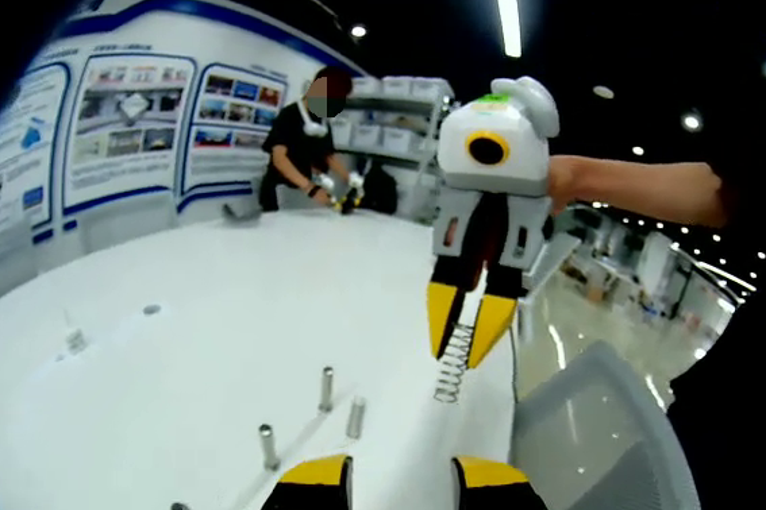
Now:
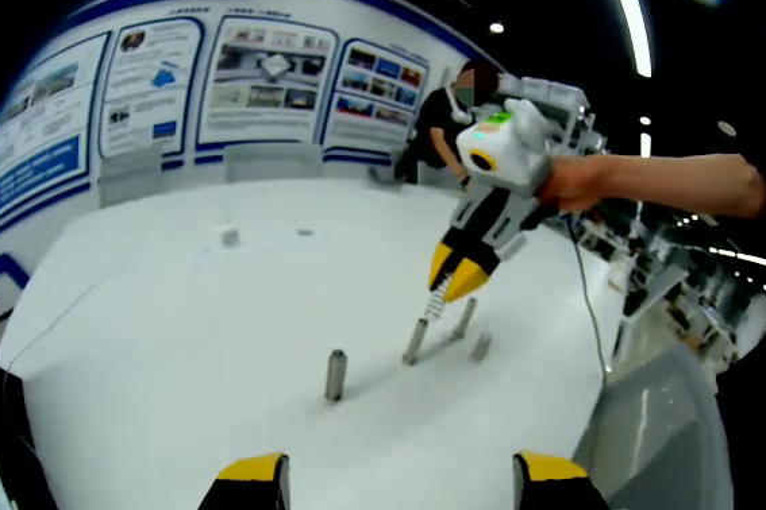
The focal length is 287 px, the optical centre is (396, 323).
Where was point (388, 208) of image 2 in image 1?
[242, 250]
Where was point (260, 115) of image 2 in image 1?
[120, 164]
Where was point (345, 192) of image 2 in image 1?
[198, 240]
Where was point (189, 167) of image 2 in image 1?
[59, 236]
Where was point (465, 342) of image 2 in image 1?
[336, 414]
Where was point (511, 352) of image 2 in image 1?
[395, 408]
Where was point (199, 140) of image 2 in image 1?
[65, 204]
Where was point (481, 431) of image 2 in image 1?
out of view
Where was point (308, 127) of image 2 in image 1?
[168, 169]
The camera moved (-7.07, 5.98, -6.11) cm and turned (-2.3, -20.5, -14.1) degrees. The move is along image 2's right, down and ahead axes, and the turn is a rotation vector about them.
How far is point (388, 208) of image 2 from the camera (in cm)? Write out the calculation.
In image 1: (242, 250)
Lens distortion: too large to triangulate
Estimated depth ≈ 86.1 cm
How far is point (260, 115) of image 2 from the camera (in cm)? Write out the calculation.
In image 1: (120, 164)
Lens distortion: too large to triangulate
Estimated depth ≈ 148.9 cm
